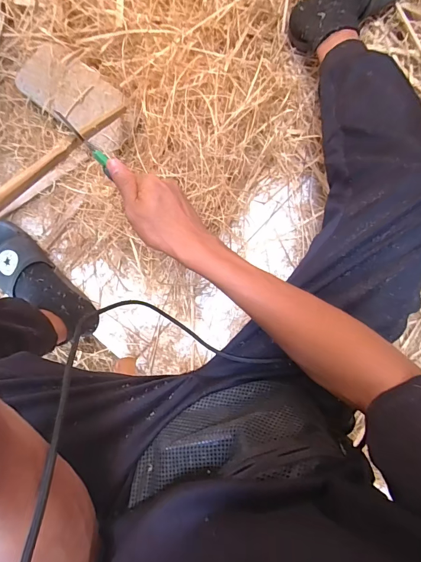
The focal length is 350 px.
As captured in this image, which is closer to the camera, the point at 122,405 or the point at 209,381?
the point at 122,405

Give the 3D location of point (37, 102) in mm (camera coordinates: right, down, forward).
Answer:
(-316, -325, 633)

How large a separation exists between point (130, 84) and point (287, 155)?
33.3 centimetres

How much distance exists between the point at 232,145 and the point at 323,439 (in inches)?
19.55

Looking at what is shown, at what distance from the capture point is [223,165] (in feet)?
2.01

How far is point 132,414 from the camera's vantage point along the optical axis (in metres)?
0.37

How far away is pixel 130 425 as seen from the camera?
0.36m

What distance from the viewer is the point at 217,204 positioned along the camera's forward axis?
25.10 inches

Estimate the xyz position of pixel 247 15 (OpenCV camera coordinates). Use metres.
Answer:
(0.072, -0.521, 0.680)

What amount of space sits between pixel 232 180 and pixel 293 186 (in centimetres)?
17.9

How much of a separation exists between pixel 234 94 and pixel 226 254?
425 mm

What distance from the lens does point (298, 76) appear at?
28.14 inches

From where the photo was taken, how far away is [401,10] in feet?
2.28

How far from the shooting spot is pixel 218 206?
63.9 centimetres

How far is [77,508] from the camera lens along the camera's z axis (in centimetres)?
26.5

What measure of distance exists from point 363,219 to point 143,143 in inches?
15.95

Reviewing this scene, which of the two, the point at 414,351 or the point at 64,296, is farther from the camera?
the point at 414,351

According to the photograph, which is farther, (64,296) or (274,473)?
(64,296)

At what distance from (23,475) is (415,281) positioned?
42.5 centimetres

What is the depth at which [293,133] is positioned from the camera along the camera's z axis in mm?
716

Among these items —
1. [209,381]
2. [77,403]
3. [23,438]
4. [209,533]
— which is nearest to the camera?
[23,438]

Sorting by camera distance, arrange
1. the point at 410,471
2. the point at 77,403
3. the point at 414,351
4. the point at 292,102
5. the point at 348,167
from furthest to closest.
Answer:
1. the point at 414,351
2. the point at 292,102
3. the point at 348,167
4. the point at 77,403
5. the point at 410,471

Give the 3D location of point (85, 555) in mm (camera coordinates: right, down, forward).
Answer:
(-97, 214, 270)
